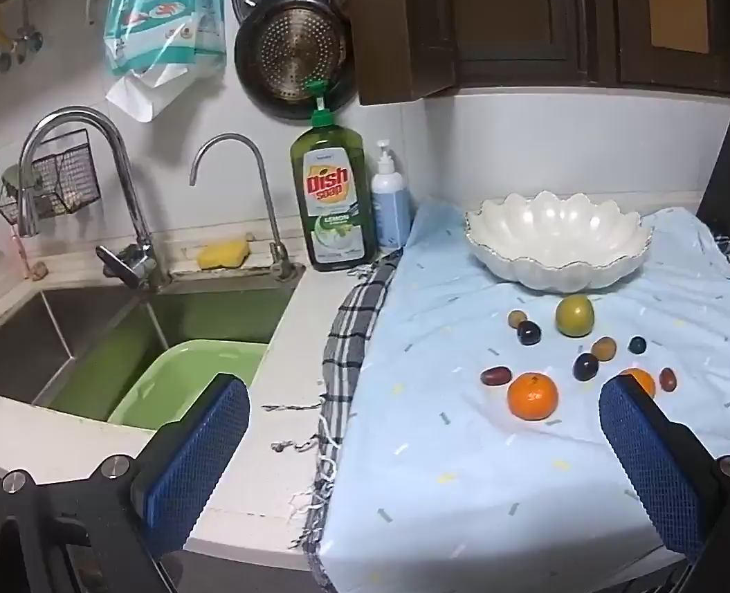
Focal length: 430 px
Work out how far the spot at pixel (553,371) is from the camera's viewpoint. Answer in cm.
40.7 cm.
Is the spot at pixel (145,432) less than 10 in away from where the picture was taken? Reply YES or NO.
NO.
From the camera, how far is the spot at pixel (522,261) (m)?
0.482 m.
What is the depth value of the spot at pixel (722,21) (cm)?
49.6 cm.
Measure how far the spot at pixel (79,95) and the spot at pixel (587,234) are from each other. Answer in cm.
103.6 cm.
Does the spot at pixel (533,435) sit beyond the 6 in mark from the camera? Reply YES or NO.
YES.
